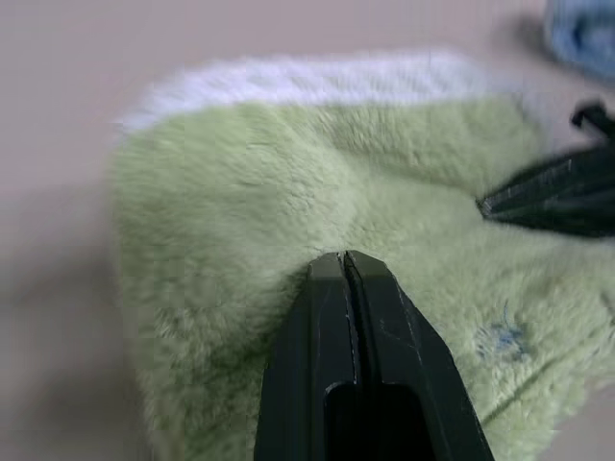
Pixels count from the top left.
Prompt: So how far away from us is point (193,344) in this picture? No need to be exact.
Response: 73 mm

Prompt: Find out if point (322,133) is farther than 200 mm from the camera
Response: No

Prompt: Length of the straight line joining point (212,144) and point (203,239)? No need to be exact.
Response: 28 mm

